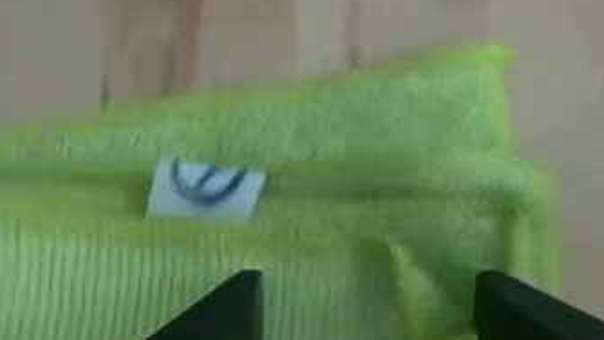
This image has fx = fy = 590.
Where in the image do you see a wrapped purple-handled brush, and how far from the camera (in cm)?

I can't tell, because I don't see any wrapped purple-handled brush.

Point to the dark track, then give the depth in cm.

The camera can't see the dark track from here.

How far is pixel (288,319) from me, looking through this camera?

I'd estimate 11.9 centimetres.

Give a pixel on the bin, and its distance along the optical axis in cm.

The camera can't see the bin from here.

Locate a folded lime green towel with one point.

(134,306)

